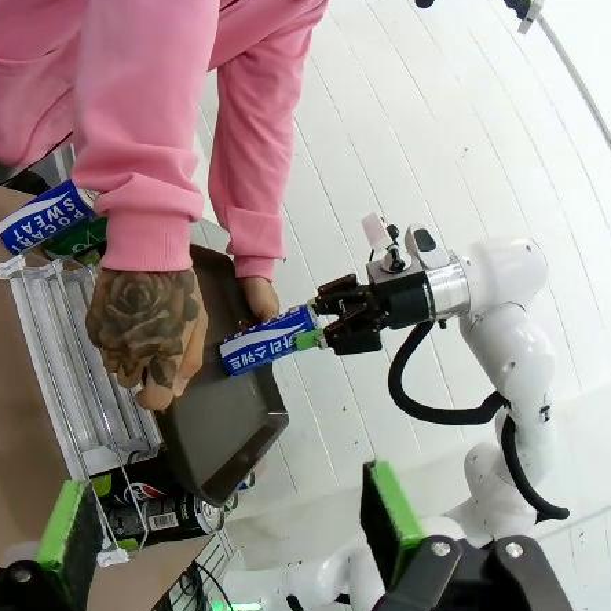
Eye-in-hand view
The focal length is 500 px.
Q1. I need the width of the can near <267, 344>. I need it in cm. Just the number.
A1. 5.0

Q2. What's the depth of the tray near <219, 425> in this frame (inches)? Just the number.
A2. 24.9

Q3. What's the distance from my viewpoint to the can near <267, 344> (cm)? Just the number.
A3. 63.6

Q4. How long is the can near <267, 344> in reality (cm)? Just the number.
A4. 13.2

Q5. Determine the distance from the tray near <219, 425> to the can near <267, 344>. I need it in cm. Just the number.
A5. 12.1

